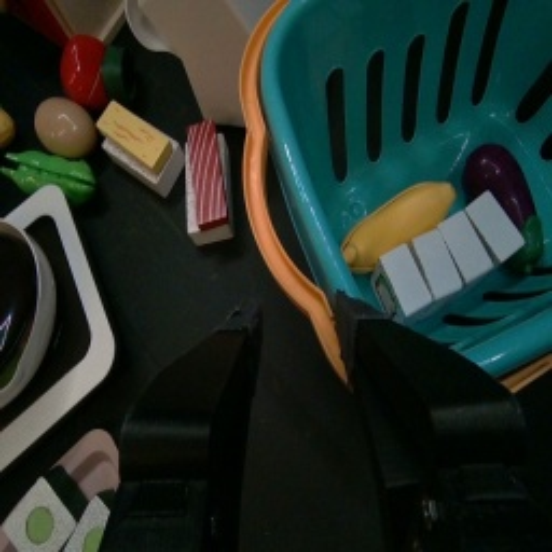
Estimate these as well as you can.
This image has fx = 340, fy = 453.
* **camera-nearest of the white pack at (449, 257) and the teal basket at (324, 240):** The teal basket.
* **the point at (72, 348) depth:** 27.8 cm.
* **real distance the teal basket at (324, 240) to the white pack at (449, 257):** 13.0 cm.
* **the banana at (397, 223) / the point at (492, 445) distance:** 20.0 cm.
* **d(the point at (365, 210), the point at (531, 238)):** 12.1 cm.
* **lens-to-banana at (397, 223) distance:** 25.5 cm.
